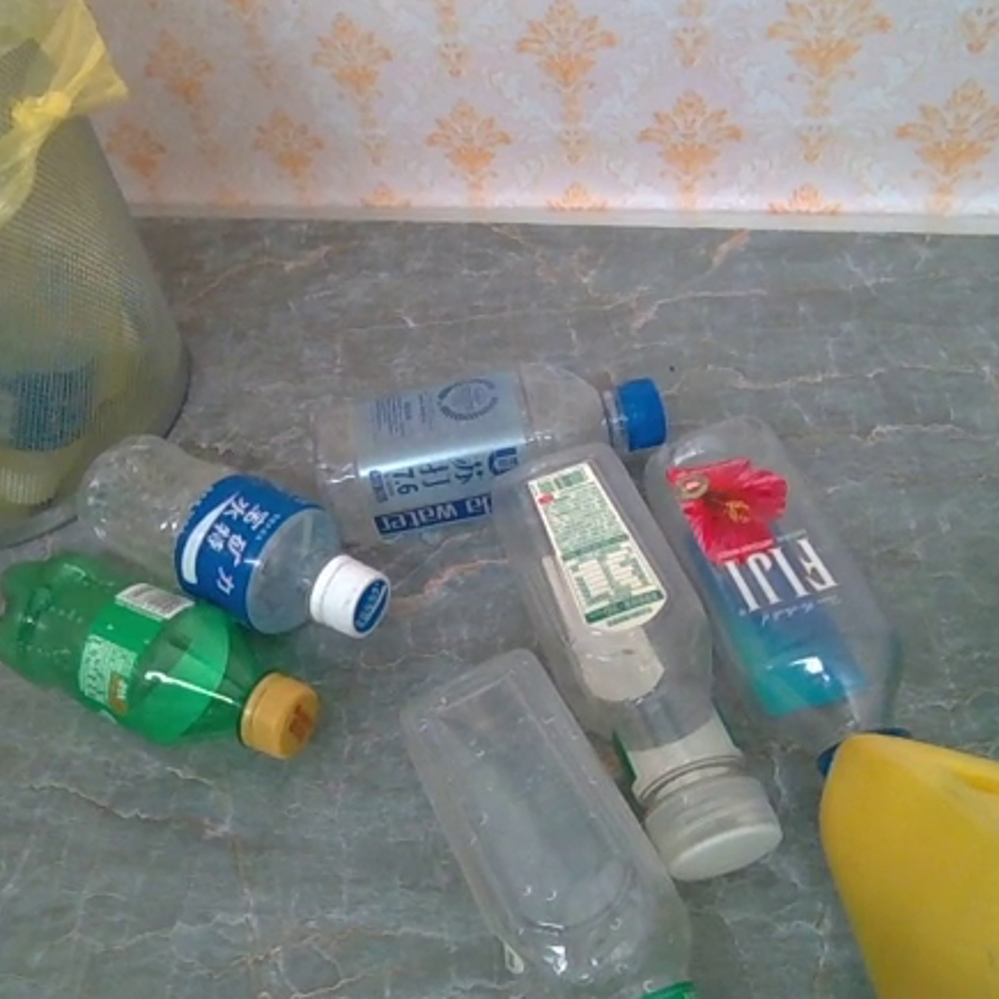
Q: Dragging the mouse pointer from the white-labelled bottle seen at (616, 632) to the green bottle seen at (138, 667) in this image, which way would it move, left or right?
(A) right (B) left
A: (B) left
Q: Sliding the green bottle seen at (138, 667) straight sideways out of the frame, which way is the longer trip, left or right?
(A) left (B) right
A: (B) right
Q: In a horizontally mirrored copy of this shot, the red-flower bottle seen at (765, 589) sits on which side of the blue-labelled bottle seen at (230, 552), left or right?
(A) right (B) left
A: (B) left
Q: Does moving the red-flower bottle seen at (765, 589) rightward, as the camera sees it, eat into the gap between it and the blue-labelled bottle seen at (230, 552)?
(A) yes (B) no
A: (B) no
